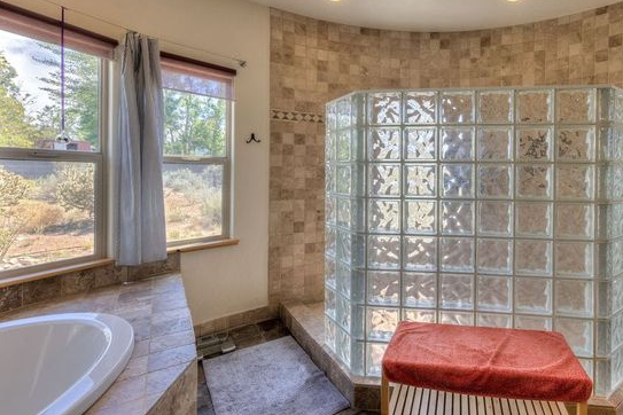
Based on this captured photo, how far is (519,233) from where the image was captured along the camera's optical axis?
152 centimetres

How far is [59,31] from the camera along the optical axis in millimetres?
1923

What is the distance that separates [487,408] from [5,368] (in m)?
1.93

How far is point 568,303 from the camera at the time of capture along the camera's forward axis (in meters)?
1.48

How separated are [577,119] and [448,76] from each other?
1648 millimetres

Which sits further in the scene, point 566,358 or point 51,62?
point 51,62

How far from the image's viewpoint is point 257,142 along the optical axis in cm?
269

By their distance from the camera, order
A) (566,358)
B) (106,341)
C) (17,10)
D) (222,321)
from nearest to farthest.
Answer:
(566,358) < (106,341) < (17,10) < (222,321)

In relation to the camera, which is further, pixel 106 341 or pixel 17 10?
pixel 17 10

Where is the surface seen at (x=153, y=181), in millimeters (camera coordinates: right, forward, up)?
(-912, 2187, 146)

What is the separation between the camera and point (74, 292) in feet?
6.68

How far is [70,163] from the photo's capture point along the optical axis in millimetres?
2067

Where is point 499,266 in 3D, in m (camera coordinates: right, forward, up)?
(0.90, 1.55, -0.28)

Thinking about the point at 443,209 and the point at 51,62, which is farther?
the point at 51,62

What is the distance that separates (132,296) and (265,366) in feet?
2.79

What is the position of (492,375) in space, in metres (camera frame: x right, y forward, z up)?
(0.64, 1.13, -0.59)

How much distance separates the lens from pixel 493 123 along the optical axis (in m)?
1.53

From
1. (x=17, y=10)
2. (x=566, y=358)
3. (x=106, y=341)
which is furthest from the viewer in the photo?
(x=17, y=10)

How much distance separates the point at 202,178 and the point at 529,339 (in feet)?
7.27

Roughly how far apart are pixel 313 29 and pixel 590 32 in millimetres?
2037

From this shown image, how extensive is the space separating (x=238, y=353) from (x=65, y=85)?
5.93 ft

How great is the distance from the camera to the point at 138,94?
85.5 inches

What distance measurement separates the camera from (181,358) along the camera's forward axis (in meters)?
1.30
